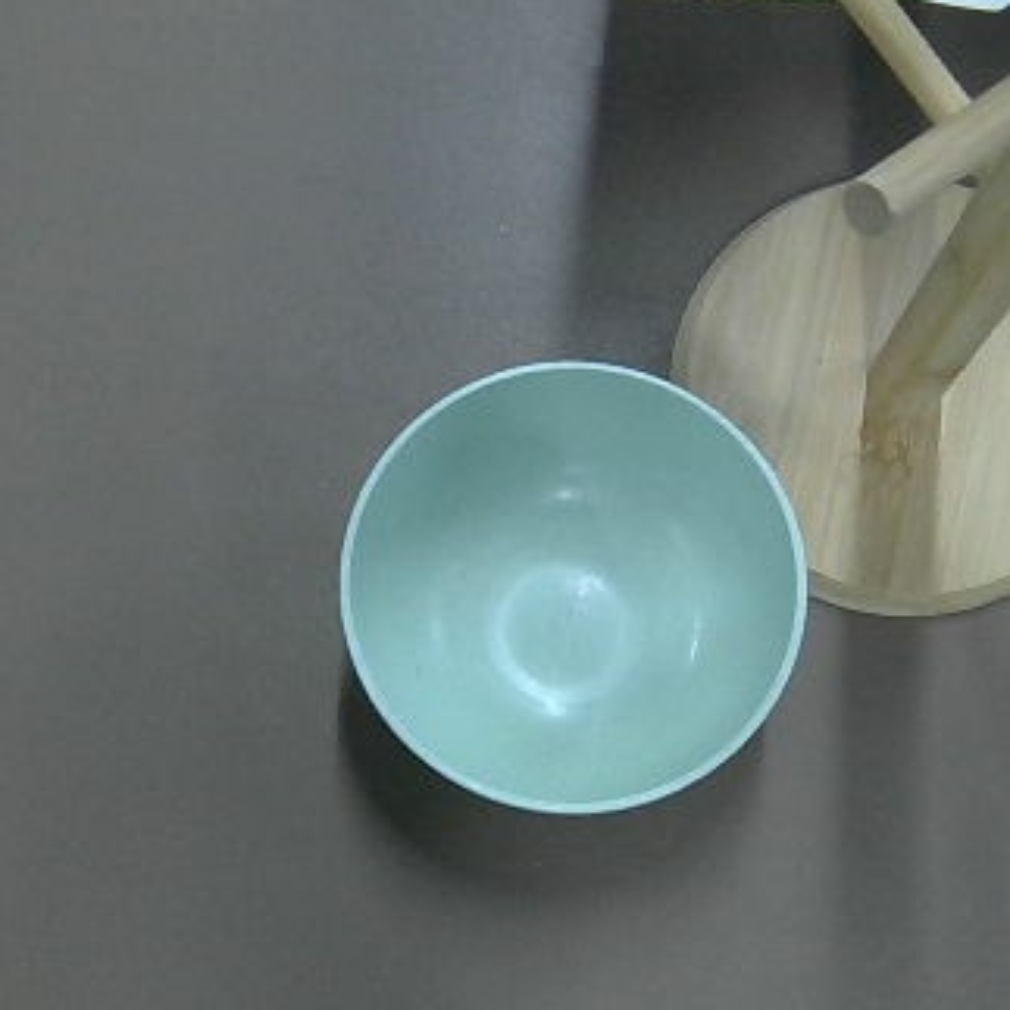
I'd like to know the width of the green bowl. 5.2 inches.
